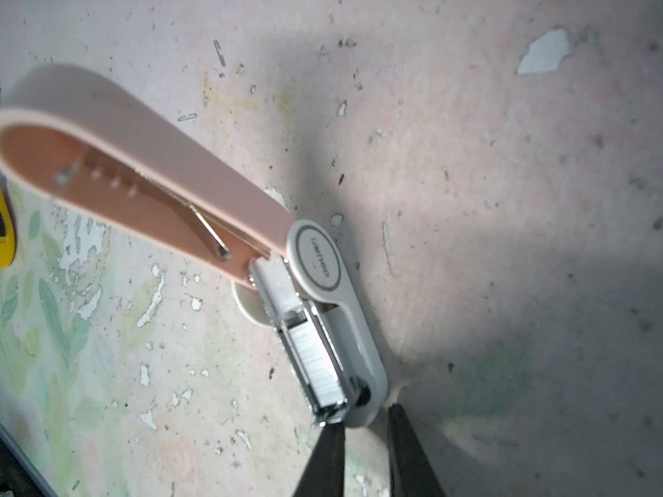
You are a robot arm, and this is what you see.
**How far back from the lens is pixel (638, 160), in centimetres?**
Looks like 6.0 cm.

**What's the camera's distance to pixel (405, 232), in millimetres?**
That's 90 mm.

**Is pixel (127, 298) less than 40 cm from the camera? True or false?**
True.

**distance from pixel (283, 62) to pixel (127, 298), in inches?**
The distance is about 5.9 in.

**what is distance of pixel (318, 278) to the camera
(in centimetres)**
8.0 cm.

